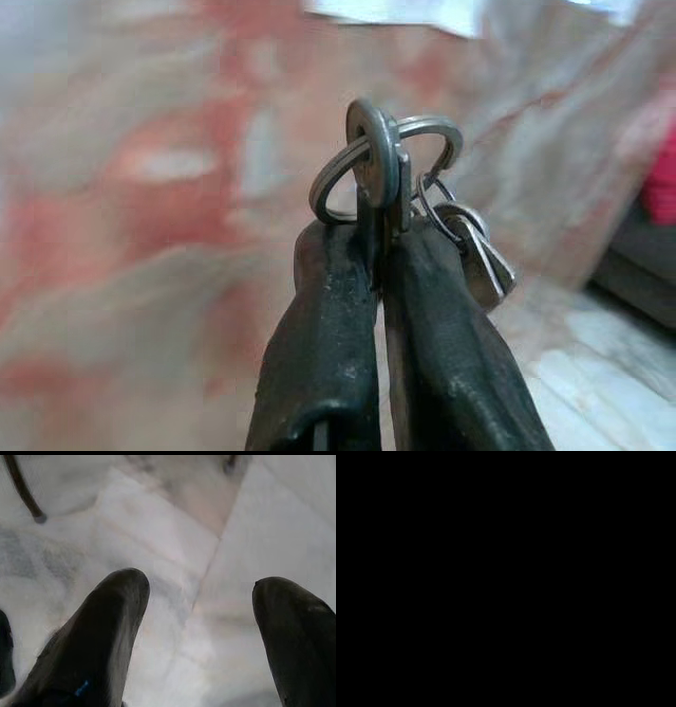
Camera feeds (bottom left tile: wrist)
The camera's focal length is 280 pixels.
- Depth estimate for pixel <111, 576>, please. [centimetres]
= 9.1
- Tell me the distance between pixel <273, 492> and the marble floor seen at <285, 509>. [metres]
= 0.057
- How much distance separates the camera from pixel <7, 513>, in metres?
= 0.597
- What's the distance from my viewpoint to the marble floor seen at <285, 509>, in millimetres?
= 684
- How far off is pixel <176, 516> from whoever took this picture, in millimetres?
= 645
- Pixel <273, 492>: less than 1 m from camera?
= Yes.
